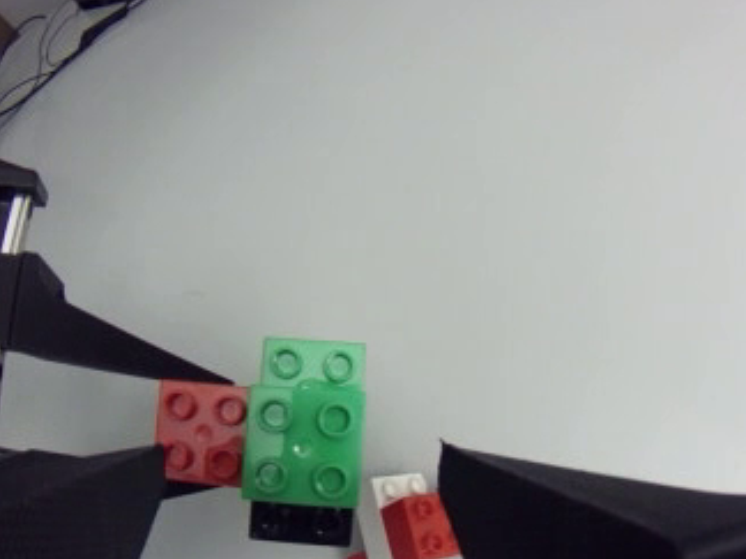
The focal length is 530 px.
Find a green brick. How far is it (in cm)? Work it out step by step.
Location: (307, 419)
Opposite edges: (299, 504), (307, 383)
Size in pixels = √((307 − 299)² + (504 − 383)²) = 121 px
Real size ≈ 3.2 cm
Depth = focal length × real size / size in pixels = 530 × 3.2 / 121 = 14.0 cm
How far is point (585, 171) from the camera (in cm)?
30.8
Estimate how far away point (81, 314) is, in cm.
15.3
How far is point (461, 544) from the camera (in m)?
0.102
